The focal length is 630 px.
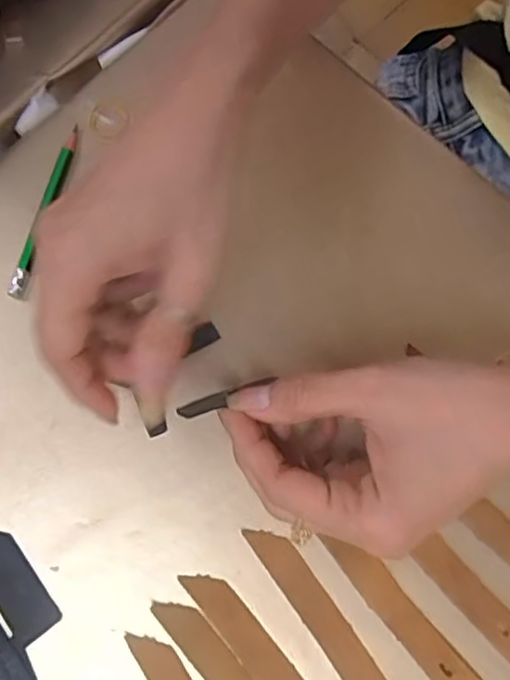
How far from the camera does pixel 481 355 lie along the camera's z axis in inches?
13.30

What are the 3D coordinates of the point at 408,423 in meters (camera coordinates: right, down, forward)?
(0.055, 0.030, 0.249)

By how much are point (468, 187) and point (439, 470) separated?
0.18 meters

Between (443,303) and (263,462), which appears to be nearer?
(263,462)

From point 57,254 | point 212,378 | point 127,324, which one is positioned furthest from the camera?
point 212,378

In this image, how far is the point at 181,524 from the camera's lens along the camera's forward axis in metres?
0.31

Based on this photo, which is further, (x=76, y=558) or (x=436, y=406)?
(x=76, y=558)

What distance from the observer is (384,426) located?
0.824ft

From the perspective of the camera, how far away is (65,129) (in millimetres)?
346

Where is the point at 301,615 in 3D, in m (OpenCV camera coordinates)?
(0.020, 0.126, 0.309)

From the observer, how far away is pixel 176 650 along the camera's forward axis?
296 mm

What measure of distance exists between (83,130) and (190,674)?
0.28 metres

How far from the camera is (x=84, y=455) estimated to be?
1.020ft

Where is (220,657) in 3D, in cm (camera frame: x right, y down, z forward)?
(-1.8, 14.4, 30.0)

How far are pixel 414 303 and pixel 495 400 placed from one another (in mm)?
103

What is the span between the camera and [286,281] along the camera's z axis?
0.34m

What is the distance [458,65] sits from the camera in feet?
1.44

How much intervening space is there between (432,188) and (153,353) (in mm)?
199

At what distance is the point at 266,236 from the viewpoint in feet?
1.11

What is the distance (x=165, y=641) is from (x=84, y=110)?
28.1cm

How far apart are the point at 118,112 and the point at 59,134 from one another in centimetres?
3.6

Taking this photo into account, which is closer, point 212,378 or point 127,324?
point 127,324

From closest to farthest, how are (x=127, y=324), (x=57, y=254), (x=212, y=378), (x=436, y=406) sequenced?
(x=57, y=254), (x=436, y=406), (x=127, y=324), (x=212, y=378)
